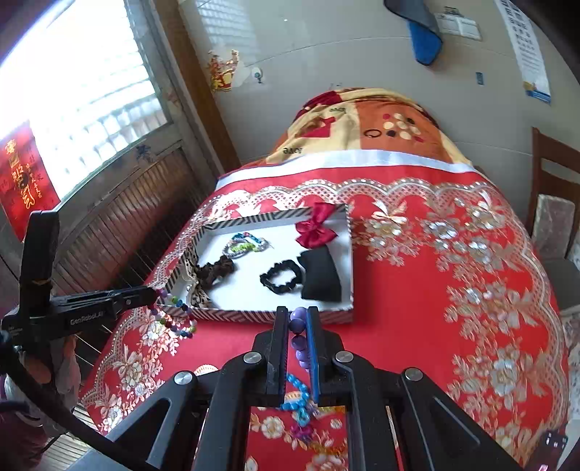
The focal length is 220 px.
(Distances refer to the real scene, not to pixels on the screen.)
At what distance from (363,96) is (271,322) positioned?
0.714 metres

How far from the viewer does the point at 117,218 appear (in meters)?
0.488

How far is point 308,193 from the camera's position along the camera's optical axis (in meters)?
0.476

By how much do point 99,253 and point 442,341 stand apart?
0.751m

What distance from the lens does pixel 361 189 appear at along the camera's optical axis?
44.0cm

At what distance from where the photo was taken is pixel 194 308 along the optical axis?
310mm

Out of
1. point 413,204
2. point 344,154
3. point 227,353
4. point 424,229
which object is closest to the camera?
point 227,353

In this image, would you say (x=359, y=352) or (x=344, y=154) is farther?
(x=344, y=154)

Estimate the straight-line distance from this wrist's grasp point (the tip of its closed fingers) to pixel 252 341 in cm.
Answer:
18.8

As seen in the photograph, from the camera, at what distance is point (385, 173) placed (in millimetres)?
434

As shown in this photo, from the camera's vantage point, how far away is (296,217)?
0.439m

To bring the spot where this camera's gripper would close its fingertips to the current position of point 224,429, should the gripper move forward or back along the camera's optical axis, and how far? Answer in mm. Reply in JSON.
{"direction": "back", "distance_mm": 84}

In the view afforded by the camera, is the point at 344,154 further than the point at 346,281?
Yes

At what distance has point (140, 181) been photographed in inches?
21.48

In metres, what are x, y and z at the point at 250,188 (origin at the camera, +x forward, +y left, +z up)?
(0.558, 0.109, 0.177)

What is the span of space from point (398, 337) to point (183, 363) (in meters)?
0.308

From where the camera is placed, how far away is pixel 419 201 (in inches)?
15.19

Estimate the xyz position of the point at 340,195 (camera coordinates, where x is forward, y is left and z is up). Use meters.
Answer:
(0.450, -0.101, 0.129)

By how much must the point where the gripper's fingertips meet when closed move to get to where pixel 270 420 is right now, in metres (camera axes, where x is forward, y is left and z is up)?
(0.077, 0.026, -0.151)

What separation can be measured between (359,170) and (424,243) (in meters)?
0.227

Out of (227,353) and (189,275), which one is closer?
(227,353)

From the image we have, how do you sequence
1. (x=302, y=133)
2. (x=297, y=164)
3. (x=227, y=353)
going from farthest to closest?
1. (x=302, y=133)
2. (x=297, y=164)
3. (x=227, y=353)

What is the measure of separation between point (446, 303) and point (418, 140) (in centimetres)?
42.6

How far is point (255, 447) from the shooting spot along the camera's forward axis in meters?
0.183

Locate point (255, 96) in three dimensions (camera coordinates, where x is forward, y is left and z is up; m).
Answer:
(0.686, 0.140, 0.615)

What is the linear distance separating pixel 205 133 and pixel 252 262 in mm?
668

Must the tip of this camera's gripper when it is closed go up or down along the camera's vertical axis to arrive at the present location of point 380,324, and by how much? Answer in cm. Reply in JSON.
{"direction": "down", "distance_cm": 4.8}
